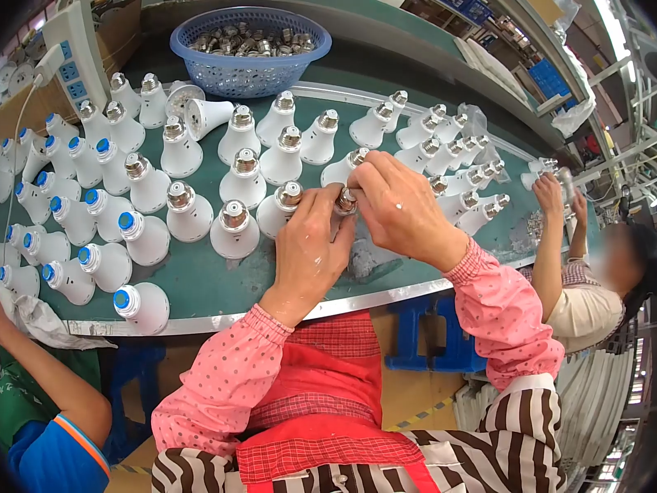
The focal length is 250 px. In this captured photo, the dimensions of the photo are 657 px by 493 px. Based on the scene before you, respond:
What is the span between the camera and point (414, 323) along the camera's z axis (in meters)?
1.017

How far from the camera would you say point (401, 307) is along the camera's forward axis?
1099mm

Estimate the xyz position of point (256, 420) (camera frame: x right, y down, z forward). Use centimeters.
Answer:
(-11.1, 26.4, 30.7)

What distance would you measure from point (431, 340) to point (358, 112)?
126.6 centimetres

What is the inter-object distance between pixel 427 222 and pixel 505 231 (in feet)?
1.532

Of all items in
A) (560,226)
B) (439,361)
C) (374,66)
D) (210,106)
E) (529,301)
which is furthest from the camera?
(439,361)

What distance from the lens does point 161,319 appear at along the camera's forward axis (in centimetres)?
24.5

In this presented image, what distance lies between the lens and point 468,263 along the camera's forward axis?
235 millimetres

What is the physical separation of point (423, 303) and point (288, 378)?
81.3 centimetres

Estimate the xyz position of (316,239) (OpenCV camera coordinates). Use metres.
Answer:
(-0.011, -0.007, 0.245)

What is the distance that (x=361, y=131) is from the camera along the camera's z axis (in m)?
0.413

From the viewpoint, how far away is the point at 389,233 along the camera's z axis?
24.3 centimetres

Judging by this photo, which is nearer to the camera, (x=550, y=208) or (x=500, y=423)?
(x=500, y=423)

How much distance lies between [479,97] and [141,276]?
117.3 cm

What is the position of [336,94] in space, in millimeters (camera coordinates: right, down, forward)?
(15, -300, 434)

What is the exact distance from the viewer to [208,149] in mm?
327

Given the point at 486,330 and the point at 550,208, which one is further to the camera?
the point at 550,208

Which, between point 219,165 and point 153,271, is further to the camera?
point 219,165

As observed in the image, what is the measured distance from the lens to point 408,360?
3.310ft

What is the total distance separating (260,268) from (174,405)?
0.731 feet

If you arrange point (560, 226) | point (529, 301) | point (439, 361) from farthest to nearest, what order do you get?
point (439, 361)
point (560, 226)
point (529, 301)

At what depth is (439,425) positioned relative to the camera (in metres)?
1.162

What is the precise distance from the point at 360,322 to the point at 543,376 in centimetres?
36.8
